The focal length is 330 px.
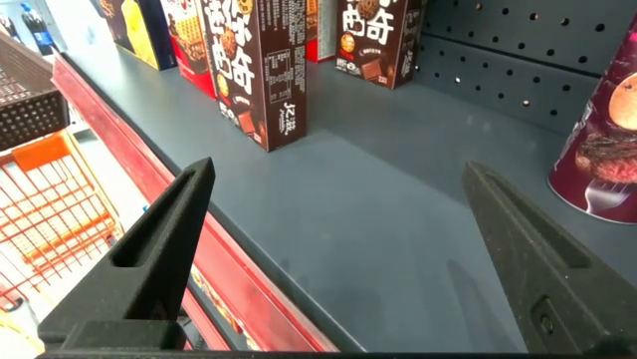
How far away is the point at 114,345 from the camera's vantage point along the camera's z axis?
58 millimetres

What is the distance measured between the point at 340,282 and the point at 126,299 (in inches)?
5.46

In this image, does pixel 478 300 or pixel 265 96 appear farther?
pixel 265 96

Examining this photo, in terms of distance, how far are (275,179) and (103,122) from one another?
0.762ft

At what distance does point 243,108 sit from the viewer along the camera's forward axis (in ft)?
0.91

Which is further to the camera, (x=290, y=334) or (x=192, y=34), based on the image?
(x=192, y=34)

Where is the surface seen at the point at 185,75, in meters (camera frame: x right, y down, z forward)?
(-0.154, -0.122, 0.389)

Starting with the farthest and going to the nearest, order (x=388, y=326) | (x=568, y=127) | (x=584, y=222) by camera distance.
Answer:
1. (x=568, y=127)
2. (x=584, y=222)
3. (x=388, y=326)

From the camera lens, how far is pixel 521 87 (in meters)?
0.32

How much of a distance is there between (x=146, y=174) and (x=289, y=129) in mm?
133

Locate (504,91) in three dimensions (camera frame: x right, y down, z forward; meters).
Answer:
(0.192, -0.089, 0.333)

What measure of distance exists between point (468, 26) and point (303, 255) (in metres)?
0.29

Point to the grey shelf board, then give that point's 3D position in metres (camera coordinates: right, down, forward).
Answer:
(399, 219), at (0.059, 0.029, 0.231)

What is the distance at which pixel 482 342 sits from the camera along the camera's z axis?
172mm

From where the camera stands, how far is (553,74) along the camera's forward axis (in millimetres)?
298

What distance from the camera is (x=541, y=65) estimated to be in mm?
302

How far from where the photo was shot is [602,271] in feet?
0.25

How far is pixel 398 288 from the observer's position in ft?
0.63
